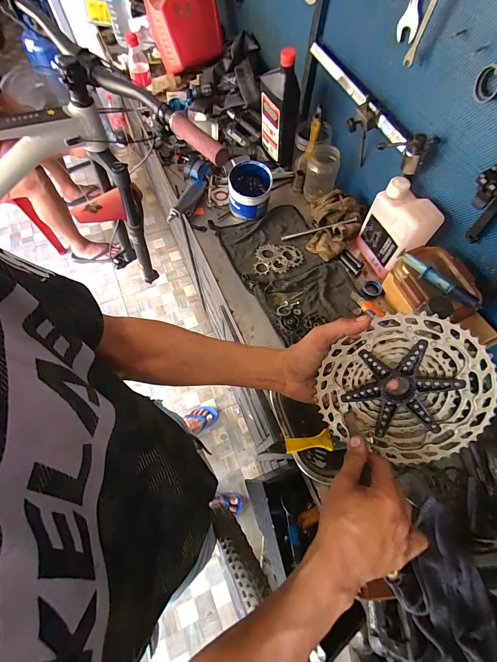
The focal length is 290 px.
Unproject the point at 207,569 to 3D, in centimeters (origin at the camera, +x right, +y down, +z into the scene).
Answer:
(-15.6, 91.2, 112.1)

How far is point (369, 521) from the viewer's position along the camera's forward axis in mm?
287

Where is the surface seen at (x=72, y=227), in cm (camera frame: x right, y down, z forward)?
(-90.4, -53.0, 150.6)

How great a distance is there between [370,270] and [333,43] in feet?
1.583

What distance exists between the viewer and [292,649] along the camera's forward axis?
265 mm

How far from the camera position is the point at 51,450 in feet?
0.644

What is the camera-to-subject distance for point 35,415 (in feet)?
0.621

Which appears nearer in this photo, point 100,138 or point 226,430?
point 100,138

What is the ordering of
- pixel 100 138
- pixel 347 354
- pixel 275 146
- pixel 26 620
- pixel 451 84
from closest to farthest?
pixel 26 620, pixel 347 354, pixel 451 84, pixel 100 138, pixel 275 146

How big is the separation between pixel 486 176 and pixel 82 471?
1.960 ft

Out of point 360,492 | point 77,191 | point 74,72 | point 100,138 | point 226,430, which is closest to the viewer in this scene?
point 360,492

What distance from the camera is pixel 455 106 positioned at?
17.57 inches

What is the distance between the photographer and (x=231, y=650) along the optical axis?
0.887 feet

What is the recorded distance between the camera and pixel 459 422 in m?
0.352

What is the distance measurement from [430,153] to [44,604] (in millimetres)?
710

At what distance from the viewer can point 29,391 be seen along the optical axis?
19.2 cm

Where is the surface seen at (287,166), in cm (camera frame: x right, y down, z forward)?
(10.8, -45.0, 80.6)

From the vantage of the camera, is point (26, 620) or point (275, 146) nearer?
point (26, 620)

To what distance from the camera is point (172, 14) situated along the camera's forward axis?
0.842 meters

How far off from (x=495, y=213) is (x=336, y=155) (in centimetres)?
35.8

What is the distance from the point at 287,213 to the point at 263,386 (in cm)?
52.1

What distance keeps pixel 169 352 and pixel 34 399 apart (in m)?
0.190

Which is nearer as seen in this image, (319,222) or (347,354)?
(347,354)
